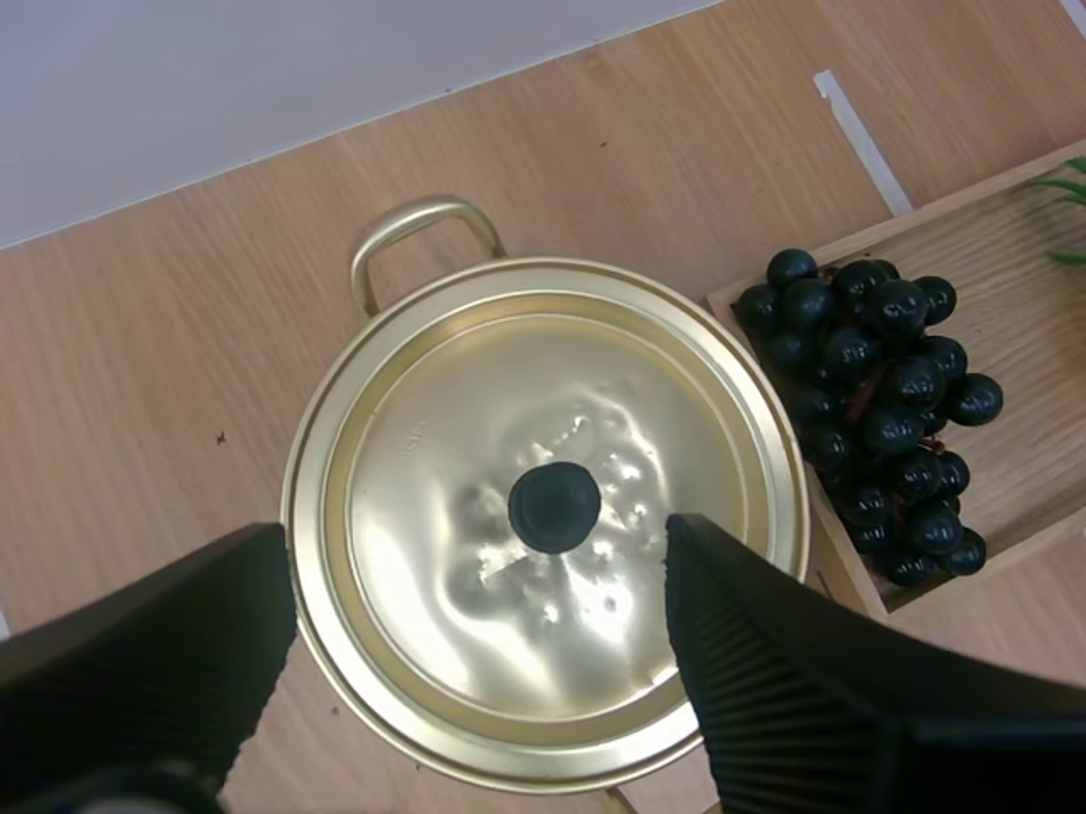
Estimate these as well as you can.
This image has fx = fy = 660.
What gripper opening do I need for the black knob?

1.1 inches

